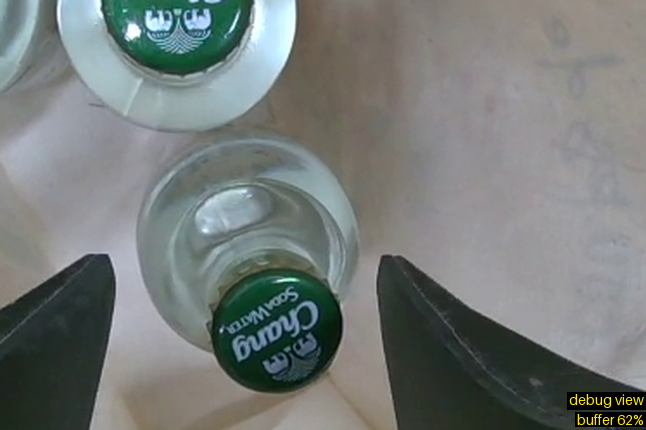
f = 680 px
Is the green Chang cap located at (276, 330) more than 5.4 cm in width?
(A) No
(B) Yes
(A) No
